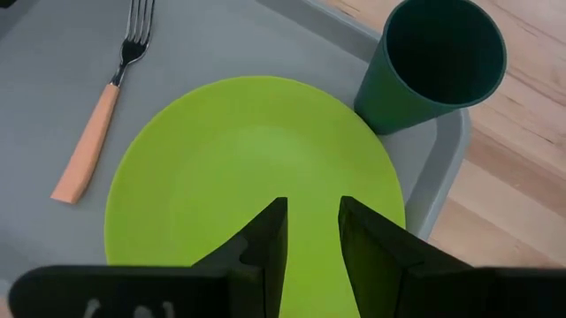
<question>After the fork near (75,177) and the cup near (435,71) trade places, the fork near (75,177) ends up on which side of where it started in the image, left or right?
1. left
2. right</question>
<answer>2</answer>
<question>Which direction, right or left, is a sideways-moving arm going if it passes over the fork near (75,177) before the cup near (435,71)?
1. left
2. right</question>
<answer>2</answer>
